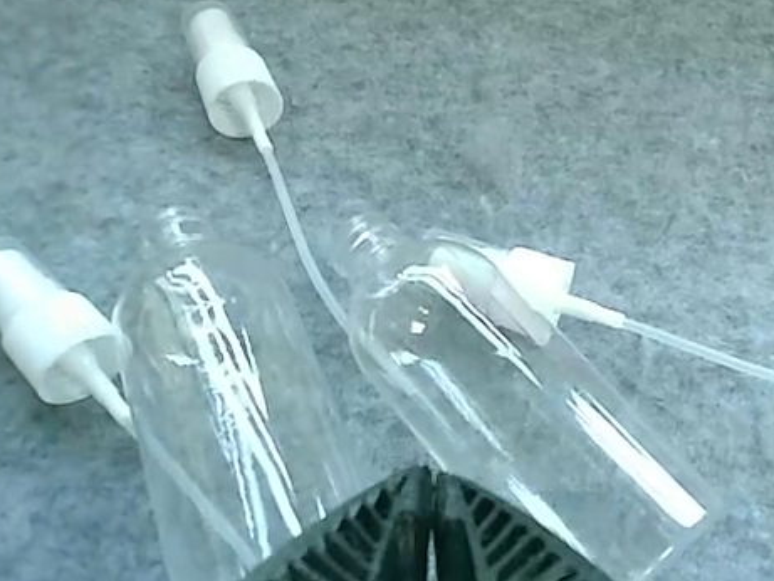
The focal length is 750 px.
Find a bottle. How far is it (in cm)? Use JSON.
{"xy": [511, 408], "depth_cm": 19.8}
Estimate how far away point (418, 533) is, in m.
0.116
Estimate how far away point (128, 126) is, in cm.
23.6
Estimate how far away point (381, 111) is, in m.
0.251
